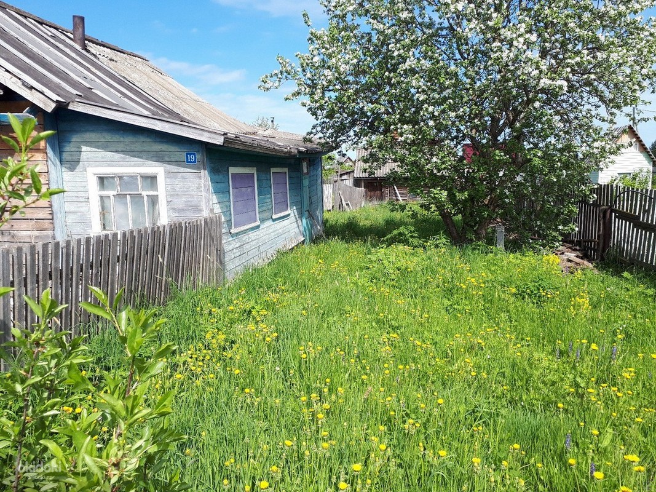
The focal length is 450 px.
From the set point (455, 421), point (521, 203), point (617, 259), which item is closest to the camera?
point (455, 421)

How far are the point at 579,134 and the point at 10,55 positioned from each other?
10.9 m

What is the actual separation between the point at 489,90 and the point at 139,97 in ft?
22.9

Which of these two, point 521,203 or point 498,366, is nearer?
point 498,366

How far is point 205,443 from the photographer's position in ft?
9.61

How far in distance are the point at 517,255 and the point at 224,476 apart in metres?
7.98

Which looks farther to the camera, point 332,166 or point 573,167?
point 332,166

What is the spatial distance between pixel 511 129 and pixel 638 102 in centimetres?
252

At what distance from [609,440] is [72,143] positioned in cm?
806

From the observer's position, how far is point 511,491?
102 inches

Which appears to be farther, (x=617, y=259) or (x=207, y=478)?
(x=617, y=259)

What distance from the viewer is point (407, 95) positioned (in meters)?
10.2

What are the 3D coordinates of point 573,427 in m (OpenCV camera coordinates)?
(1.77, 1.31, 3.23)

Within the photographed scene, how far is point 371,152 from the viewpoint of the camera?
37.2 feet

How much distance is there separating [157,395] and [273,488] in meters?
1.36

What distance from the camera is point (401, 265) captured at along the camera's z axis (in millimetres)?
8172

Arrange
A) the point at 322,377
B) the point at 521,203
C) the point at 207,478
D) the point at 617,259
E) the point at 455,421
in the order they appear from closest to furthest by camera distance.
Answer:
the point at 207,478 → the point at 455,421 → the point at 322,377 → the point at 617,259 → the point at 521,203

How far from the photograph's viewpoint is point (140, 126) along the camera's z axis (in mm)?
7191

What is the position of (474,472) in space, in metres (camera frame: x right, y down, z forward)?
(0.91, 1.40, 2.76)

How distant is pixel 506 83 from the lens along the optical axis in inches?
356

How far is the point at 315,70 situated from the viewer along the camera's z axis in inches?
431

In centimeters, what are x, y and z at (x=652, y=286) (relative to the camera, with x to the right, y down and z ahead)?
(502, 62, 690)

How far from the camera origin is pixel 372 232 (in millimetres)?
14273
